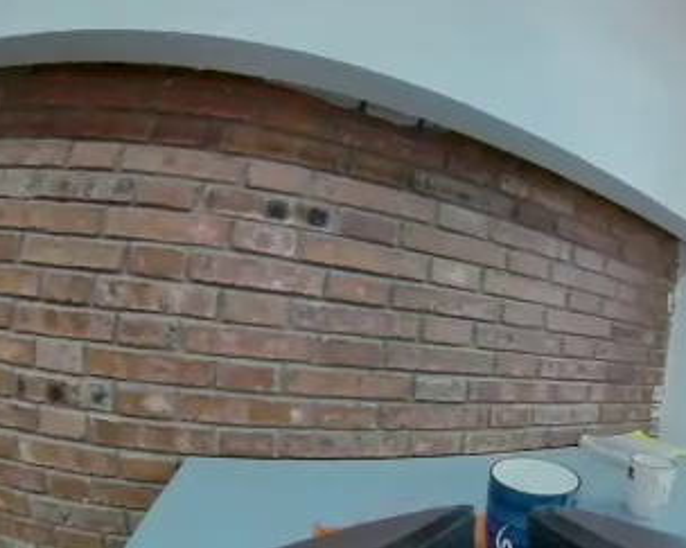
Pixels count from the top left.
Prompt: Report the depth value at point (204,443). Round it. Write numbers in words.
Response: fifty-nine centimetres

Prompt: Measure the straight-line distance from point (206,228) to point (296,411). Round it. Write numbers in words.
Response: thirty-five centimetres

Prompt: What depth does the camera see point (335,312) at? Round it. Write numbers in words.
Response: sixty-three centimetres

